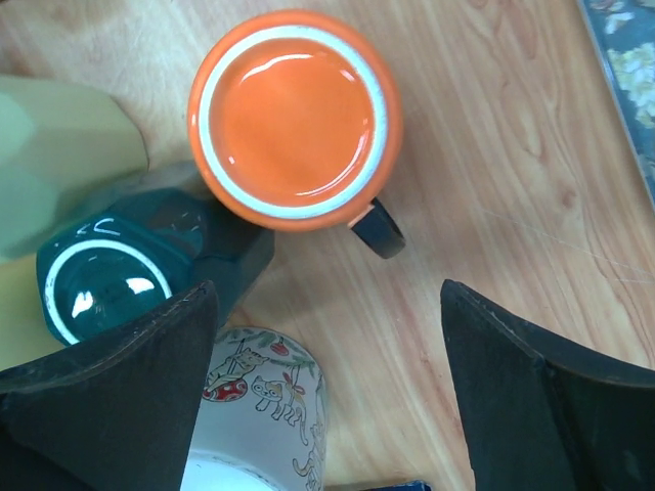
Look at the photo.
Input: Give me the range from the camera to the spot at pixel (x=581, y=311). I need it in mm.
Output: 264
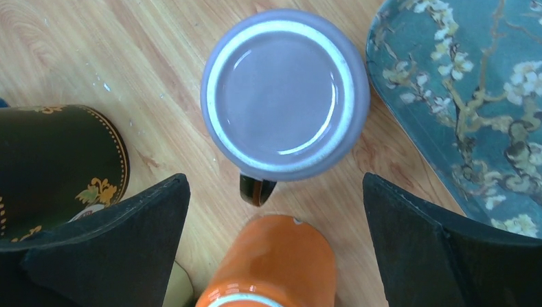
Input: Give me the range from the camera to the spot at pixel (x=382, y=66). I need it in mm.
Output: 195
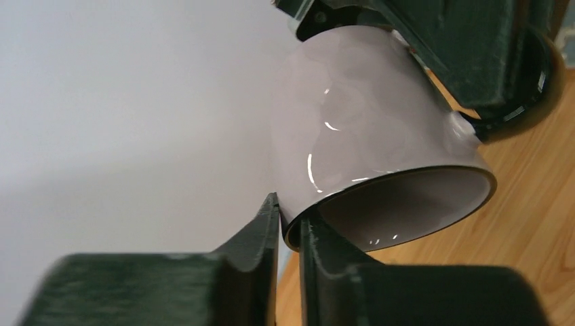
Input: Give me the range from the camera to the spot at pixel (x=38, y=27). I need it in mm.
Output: 340
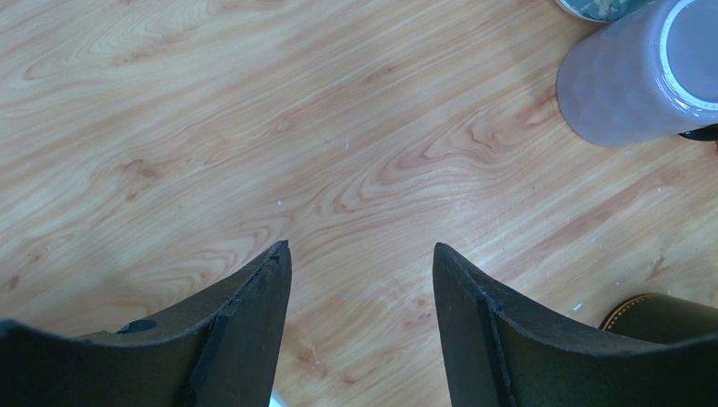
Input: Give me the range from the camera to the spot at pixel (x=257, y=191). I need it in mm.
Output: 287
